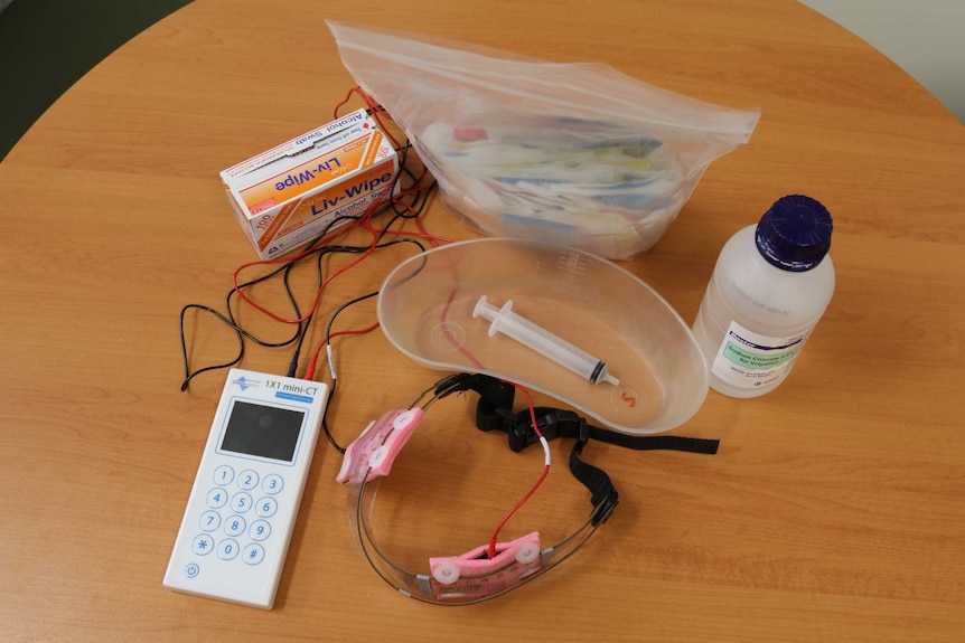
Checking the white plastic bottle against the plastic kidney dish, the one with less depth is the white plastic bottle.
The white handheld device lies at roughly 806 millimetres from the camera.
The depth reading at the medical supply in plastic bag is 863 millimetres.
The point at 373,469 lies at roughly 795 millimetres from the camera.
